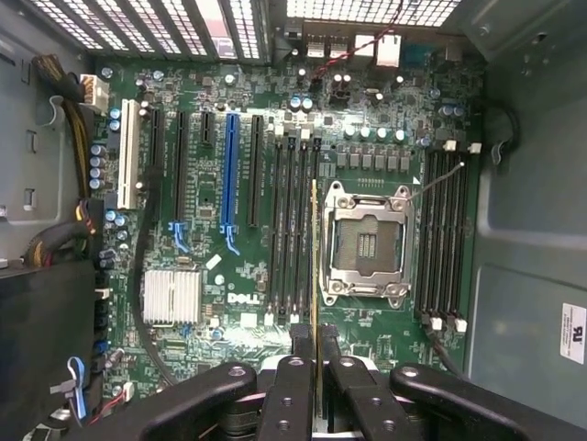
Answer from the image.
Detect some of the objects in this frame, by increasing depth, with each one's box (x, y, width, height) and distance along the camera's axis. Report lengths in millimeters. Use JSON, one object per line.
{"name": "blue cable", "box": [68, 356, 18, 64], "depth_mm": 217}
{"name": "black cable", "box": [426, 327, 43, 54], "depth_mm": 269}
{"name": "black cable", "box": [128, 166, 51, 219], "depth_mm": 276}
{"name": "white expansion slot", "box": [117, 99, 23, 110], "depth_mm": 281}
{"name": "blue expansion slot", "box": [220, 113, 19, 142], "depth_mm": 286}
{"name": "black expansion slot", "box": [200, 111, 15, 36], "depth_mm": 288}
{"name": "black memory slot", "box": [172, 111, 17, 109], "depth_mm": 292}
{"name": "black expansion slot", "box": [247, 116, 17, 111], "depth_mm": 293}
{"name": "silver heatsink", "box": [143, 270, 59, 53], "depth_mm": 296}
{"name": "black memory slot", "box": [268, 141, 14, 164], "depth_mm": 296}
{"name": "green computer motherboard", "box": [94, 48, 389, 348], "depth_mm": 298}
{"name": "black memory slot", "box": [293, 143, 14, 169], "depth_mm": 299}
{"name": "black memory slot", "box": [280, 137, 16, 177], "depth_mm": 299}
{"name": "black memory slot", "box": [442, 155, 19, 161], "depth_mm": 300}
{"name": "black memory slot", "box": [450, 166, 20, 146], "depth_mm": 300}
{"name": "silver CPU socket", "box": [319, 181, 95, 127], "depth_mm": 300}
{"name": "black memory slot", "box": [415, 153, 18, 164], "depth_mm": 301}

